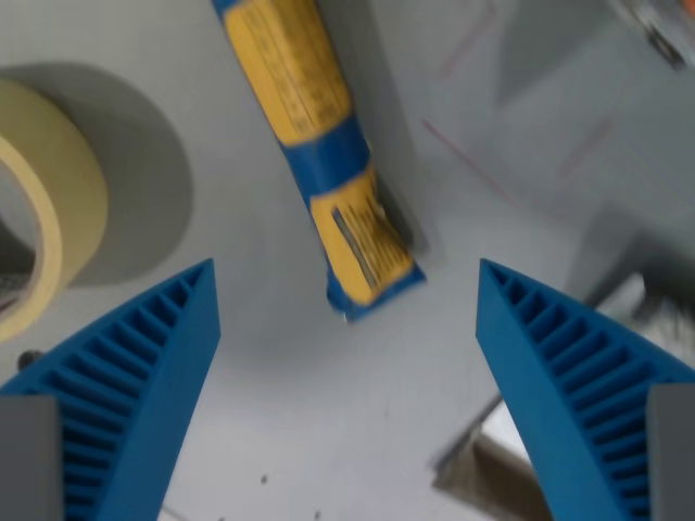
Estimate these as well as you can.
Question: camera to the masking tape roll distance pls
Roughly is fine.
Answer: The camera is 24 centimetres from the masking tape roll.

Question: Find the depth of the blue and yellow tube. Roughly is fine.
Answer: It's about 22 centimetres away.

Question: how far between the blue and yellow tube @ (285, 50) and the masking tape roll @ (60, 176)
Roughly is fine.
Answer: Roughly 9 centimetres.

